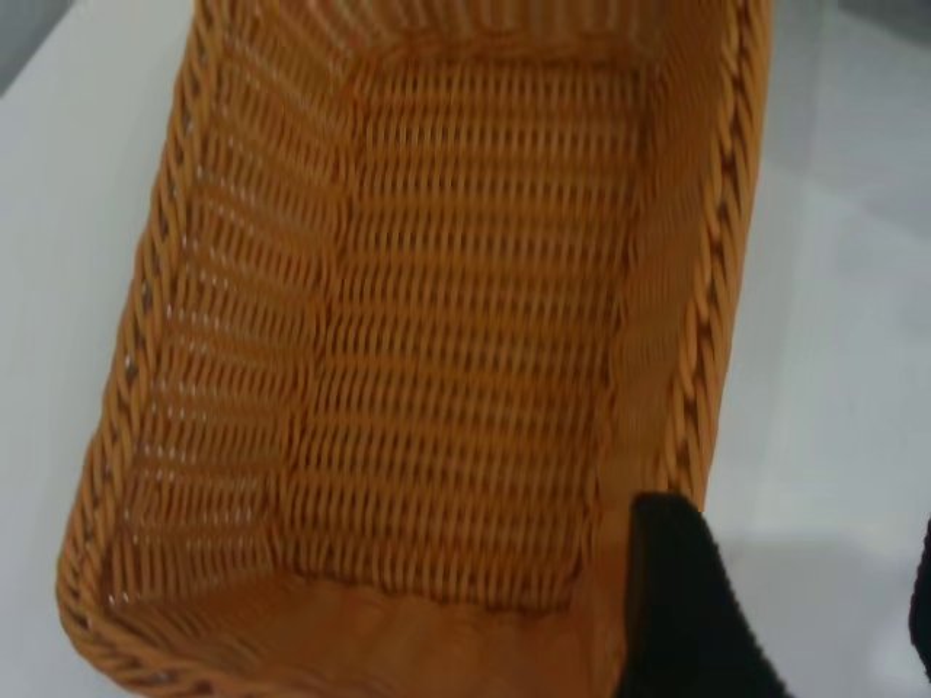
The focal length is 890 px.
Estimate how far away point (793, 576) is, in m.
0.358
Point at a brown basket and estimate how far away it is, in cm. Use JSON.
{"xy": [453, 348], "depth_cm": 37.4}
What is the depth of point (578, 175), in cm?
37.8
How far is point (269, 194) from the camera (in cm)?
35.1
